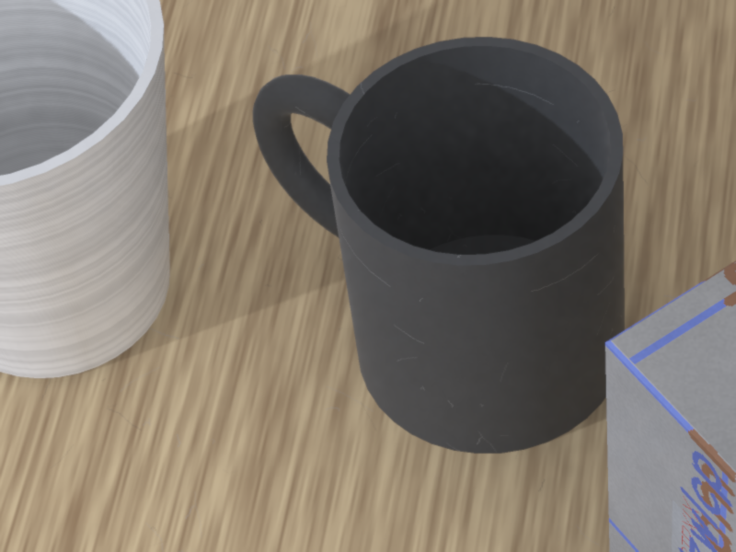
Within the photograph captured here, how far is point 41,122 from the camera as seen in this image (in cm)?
65.6

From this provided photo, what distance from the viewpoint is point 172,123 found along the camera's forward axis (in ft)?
2.274

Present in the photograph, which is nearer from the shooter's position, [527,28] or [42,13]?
[42,13]

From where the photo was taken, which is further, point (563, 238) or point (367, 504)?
point (367, 504)

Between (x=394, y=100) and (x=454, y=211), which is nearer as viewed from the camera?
(x=394, y=100)

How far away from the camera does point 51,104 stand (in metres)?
0.651

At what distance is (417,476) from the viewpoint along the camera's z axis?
0.615 metres

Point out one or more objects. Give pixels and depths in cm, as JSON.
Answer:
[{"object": "mug", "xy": [468, 189], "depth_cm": 63.8}]

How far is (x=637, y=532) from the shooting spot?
45.8cm

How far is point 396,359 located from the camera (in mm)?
598

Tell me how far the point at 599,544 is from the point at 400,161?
10.8cm

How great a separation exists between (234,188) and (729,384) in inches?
11.21

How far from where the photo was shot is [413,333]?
583 mm

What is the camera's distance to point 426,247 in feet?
2.136

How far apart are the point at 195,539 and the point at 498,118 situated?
130 millimetres

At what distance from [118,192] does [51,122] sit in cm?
7.6

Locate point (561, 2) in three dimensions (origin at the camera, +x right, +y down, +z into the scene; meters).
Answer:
(0.056, -0.080, 0.708)

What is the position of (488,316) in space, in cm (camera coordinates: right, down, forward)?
(2.8, 1.0, 57.0)
